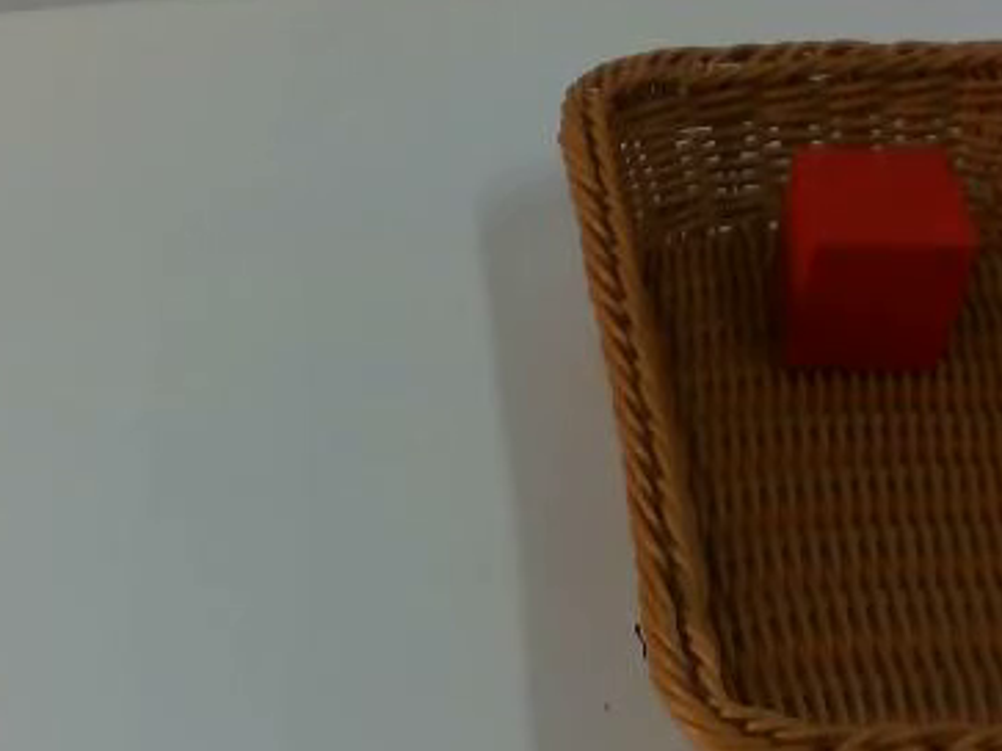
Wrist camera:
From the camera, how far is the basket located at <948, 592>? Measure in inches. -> In camera coordinates, the basket located at <948, 592> has a depth of 19.2 in.
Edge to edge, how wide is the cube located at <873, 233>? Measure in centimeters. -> The real width of the cube located at <873, 233> is roughly 5.5 cm.
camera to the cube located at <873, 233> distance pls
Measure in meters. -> From the viewpoint of this photo, the cube located at <873, 233> is 0.507 m away.
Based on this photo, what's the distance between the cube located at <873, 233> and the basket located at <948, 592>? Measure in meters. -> The direct distance between the cube located at <873, 233> and the basket located at <948, 592> works out to 0.110 m.
